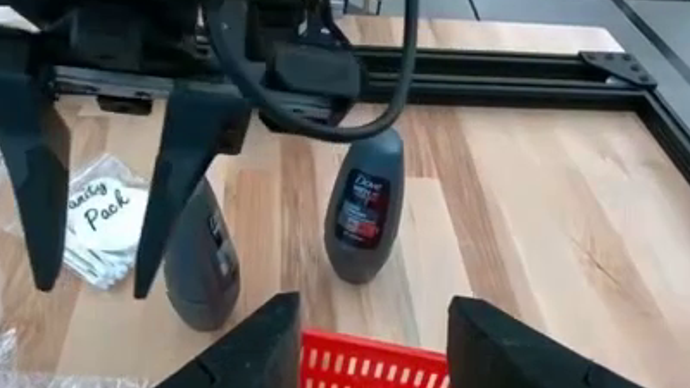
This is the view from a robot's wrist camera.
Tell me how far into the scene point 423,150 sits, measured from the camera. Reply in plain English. 0.500 m.
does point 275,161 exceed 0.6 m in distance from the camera no
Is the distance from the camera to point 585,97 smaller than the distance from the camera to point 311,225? no
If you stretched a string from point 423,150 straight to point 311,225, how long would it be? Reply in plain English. Best guess: 0.139 m.
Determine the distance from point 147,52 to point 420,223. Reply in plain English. I get 0.272 m.
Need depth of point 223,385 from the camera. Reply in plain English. Roughly 0.066 m from the viewpoint.
